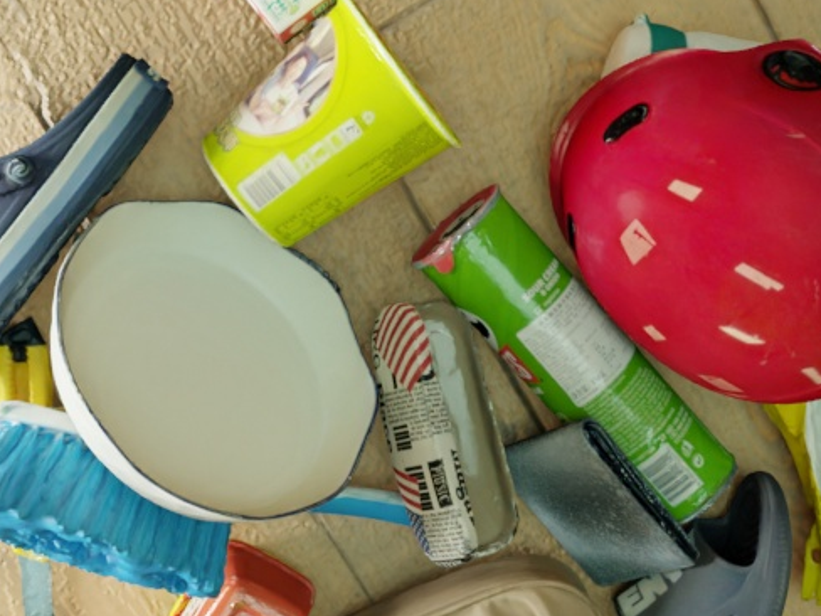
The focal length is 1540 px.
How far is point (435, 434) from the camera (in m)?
0.90
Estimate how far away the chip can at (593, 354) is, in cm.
95.9
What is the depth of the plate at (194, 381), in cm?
88.4
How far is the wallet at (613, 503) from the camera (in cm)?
97.3
